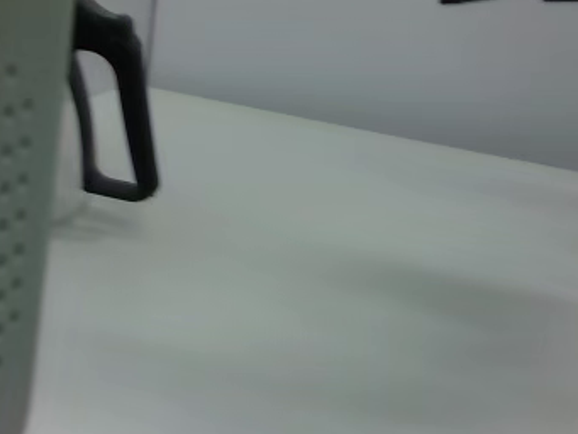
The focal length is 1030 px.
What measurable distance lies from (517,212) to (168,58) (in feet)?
1.223

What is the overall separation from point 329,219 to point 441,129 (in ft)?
0.963

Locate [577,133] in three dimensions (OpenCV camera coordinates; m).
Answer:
(0.226, -0.065, 0.853)

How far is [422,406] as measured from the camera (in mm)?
405

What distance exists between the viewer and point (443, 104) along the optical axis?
2.857 feet

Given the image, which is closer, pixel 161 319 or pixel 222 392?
pixel 222 392

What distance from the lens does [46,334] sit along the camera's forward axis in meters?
0.414

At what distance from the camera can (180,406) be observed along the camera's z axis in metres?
0.373

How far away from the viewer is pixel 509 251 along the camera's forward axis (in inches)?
23.76

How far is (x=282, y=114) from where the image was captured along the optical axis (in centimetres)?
86.8

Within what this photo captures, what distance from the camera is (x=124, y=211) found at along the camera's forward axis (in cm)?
57.6

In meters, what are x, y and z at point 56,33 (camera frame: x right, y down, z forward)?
(-0.062, -0.049, 0.278)

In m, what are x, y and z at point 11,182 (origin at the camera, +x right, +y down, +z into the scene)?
(-0.073, -0.009, 0.268)

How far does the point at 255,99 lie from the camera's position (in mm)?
908

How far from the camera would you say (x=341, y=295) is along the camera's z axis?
1.642ft

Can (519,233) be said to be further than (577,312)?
Yes

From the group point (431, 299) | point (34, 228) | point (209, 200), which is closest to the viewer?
point (34, 228)

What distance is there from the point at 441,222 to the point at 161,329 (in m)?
0.254

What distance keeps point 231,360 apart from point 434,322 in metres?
0.114

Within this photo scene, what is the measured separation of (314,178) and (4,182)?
437 millimetres

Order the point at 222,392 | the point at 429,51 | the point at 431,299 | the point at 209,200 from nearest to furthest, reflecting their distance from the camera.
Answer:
the point at 222,392
the point at 431,299
the point at 209,200
the point at 429,51

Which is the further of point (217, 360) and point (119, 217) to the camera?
point (119, 217)

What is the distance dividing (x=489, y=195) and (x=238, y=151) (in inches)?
6.80
